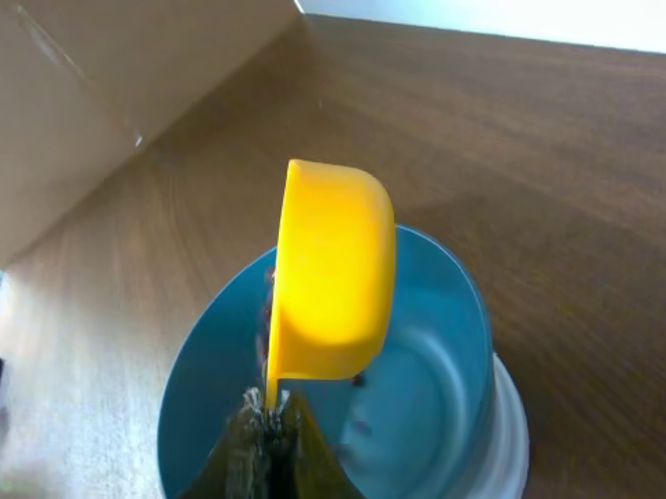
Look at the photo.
**Question:** Measured from the camera's view, what's the offset of the teal bowl @ x=404, y=423 from the yellow plastic scoop @ x=333, y=275 in left/right, up/down and forward/back? Give it in centimeters. Round it. Positive means right and down and forward. Return JSON.
**Answer:** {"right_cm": 5, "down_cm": 8, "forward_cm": 13}

**Question:** Is the yellow plastic scoop @ x=333, y=275 less wide than 4.8 centimetres? Return JSON.
**Answer:** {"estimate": true}

